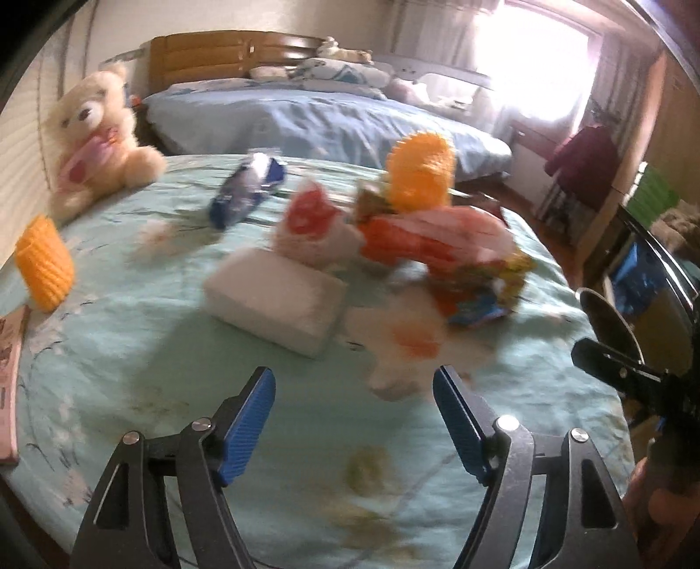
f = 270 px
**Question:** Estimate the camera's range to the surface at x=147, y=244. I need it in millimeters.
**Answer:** 225 millimetres

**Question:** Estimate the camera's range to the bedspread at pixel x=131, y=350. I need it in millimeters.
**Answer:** 150 millimetres

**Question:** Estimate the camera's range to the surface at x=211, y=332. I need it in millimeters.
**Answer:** 179 millimetres

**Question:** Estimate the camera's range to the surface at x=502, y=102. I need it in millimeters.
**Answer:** 1288 millimetres

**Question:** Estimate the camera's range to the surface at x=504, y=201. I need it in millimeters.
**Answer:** 1973 millimetres

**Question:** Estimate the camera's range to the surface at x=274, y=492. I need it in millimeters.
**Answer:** 119 millimetres

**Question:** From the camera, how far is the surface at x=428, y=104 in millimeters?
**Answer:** 1661 millimetres

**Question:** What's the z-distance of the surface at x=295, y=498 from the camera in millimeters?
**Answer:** 119 millimetres

